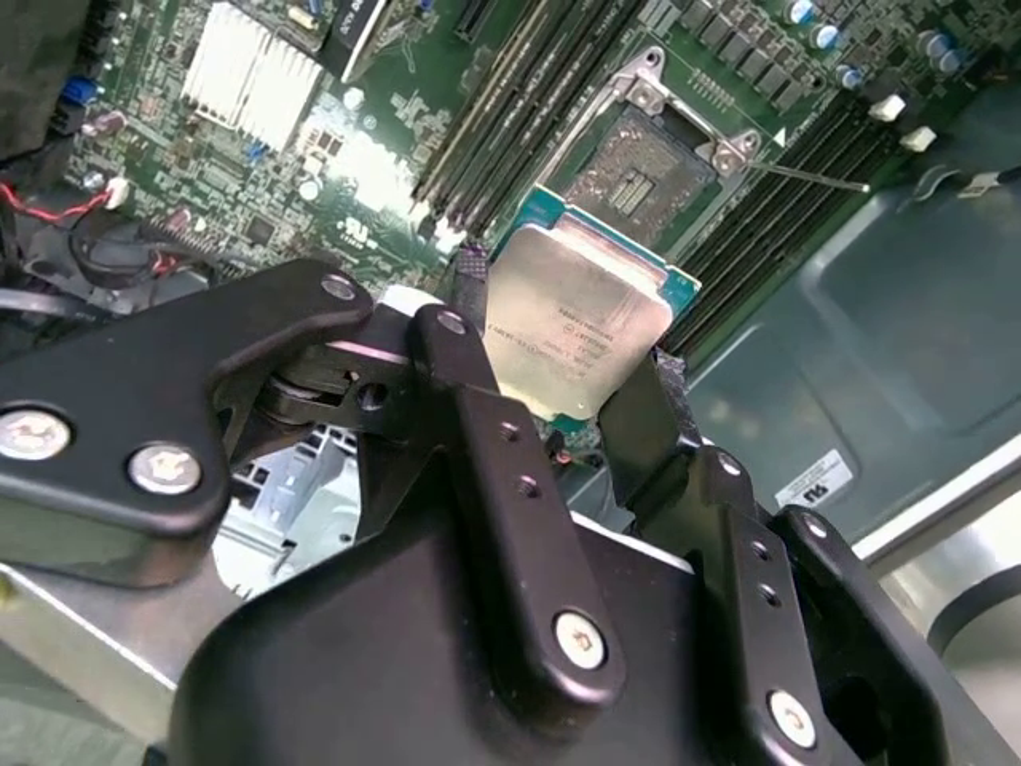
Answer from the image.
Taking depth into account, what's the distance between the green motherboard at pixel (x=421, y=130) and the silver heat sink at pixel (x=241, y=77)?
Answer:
That's roughly 7.4 centimetres.
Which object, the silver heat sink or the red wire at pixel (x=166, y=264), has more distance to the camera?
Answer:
The red wire is further away.
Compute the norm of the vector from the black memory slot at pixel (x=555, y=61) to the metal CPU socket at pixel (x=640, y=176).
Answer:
roughly 6.1 centimetres
